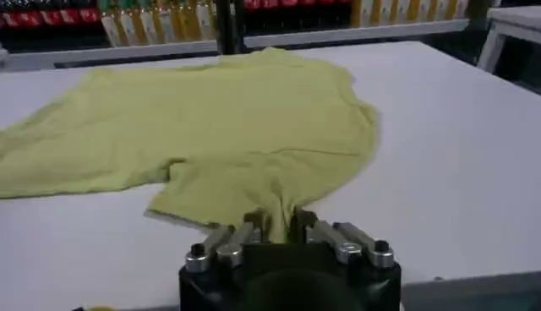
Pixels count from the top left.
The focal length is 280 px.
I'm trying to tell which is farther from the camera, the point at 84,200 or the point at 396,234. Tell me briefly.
The point at 84,200 is more distant.

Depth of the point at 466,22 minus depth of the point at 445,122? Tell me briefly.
69.3 cm.

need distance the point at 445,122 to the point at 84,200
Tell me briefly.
About 49.4 cm apart.

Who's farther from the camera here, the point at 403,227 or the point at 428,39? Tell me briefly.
The point at 428,39 is deeper.

